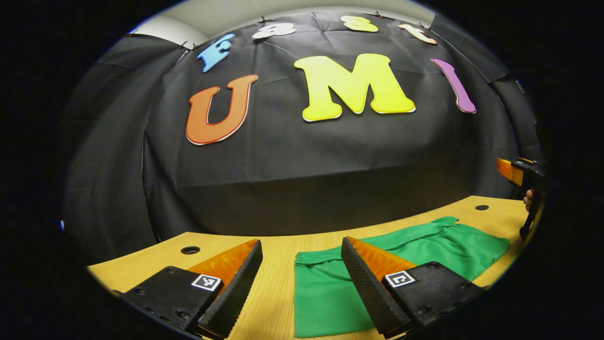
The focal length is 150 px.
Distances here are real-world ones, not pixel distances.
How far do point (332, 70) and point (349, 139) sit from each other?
265mm

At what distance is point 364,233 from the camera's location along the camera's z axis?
0.32 m

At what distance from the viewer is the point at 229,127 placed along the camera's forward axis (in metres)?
0.38

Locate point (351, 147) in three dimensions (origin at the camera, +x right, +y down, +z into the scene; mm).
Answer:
(121, -68, 336)

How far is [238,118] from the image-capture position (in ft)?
1.24

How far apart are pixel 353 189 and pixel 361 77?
0.38 m

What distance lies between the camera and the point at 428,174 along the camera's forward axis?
32.2cm

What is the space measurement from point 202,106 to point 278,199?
43.4cm

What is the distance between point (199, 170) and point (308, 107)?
1.194 feet

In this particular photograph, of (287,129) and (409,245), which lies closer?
(409,245)

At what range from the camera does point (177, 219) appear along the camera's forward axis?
0.38 meters

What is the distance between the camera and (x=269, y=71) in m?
0.38

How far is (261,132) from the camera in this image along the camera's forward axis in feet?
1.19

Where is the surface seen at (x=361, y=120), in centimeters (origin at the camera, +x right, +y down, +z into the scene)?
(15.3, -14.8, 33.9)

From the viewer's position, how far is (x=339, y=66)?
1.162 ft

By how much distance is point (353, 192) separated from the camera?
34.3cm

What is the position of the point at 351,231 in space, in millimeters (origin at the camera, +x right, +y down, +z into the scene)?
(131, 172, 345)

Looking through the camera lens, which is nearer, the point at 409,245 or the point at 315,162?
the point at 409,245

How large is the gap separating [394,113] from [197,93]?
26.73 inches

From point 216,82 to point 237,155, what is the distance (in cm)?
35.8

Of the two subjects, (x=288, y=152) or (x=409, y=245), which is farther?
(x=288, y=152)
